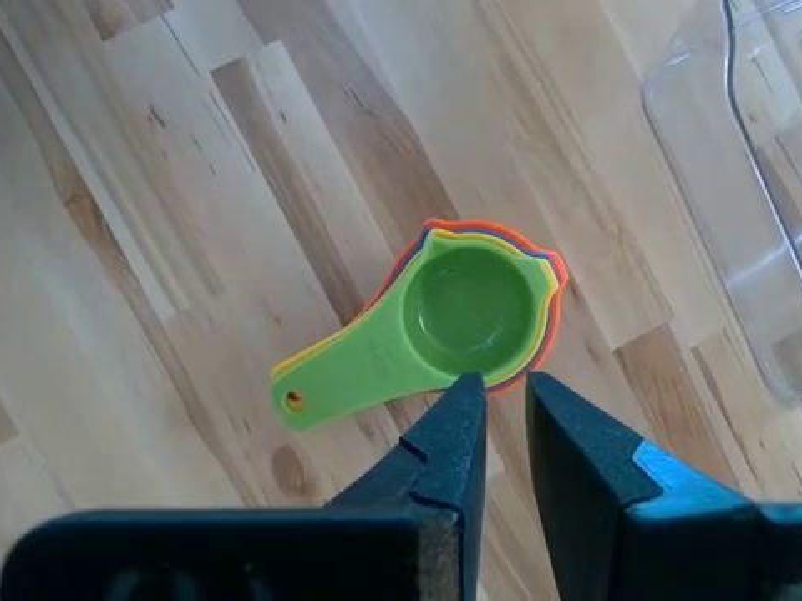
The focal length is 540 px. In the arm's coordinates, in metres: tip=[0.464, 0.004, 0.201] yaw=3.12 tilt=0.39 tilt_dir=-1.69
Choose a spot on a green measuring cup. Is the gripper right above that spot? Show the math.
Green measuring cup: at (455, 323)
Where the gripper would land: (468, 350)
Error right in the picture ≈ -0.007 m
Error up in the picture ≈ 0.014 m
Picture right, in the arm's axes = (cos(yaw), sin(yaw)) = (cos(3.12), sin(3.12)) = (-1.000, 0.022)
Picture up, in the arm's axes = (-sin(yaw), cos(yaw)) = (-0.022, -1.000)
Move = error right * picture right + error up * picture up = -0.007 * (-1.000, 0.022) + 0.014 * (-0.022, -1.000) = (0.007, -0.014) m
New position = tip + move = (0.464, 0.004) + (0.007, -0.014) = (0.471, -0.010) m
Length of the move = sqrt(0.007^2 + (-0.014)^2) = 0.016 m
Lined up (within 0.02 m)? 0.016 < 0.02, so yes
